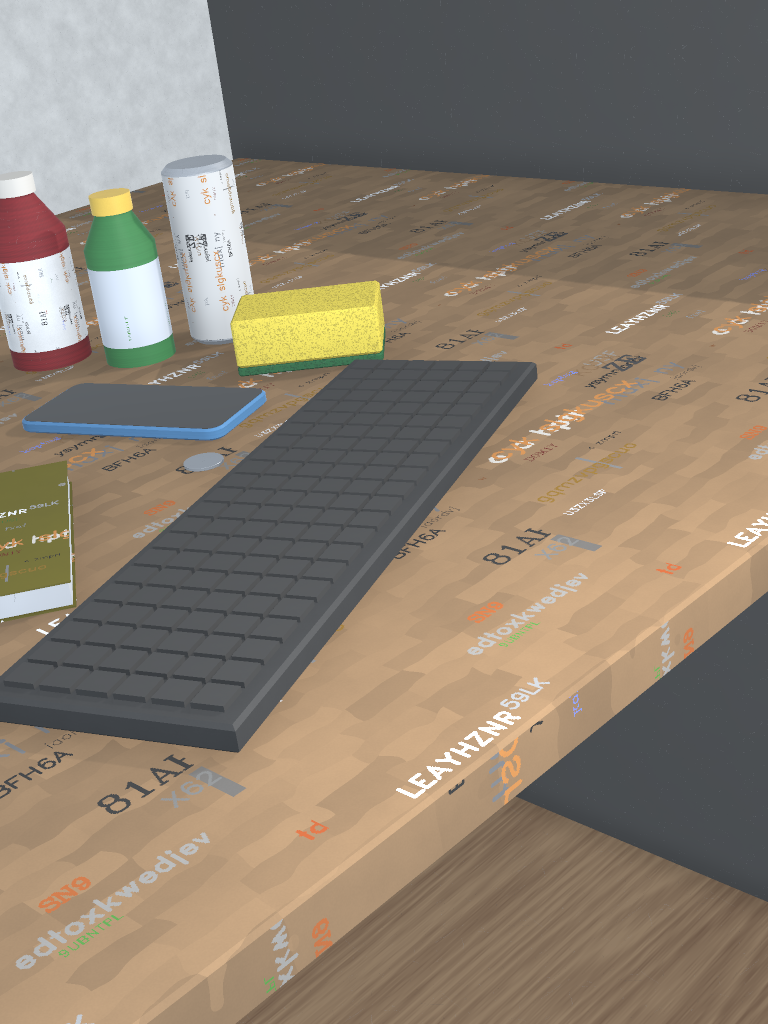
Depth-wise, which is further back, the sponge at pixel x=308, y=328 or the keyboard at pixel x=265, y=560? the sponge
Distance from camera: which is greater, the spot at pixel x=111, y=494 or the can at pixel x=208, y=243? the can at pixel x=208, y=243
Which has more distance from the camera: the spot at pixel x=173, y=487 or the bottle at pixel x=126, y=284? the bottle at pixel x=126, y=284
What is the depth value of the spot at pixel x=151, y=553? 756 mm
